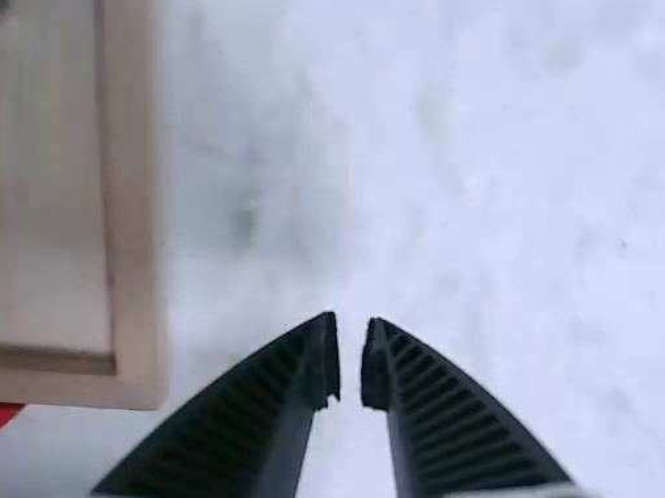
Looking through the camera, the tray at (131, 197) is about 135 mm away.
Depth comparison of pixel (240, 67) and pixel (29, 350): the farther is pixel (29, 350).
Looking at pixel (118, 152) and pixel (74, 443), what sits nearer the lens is pixel (118, 152).
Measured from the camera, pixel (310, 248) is 141 mm away.
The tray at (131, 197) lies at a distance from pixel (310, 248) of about 41 mm.
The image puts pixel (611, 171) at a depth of 131 mm.
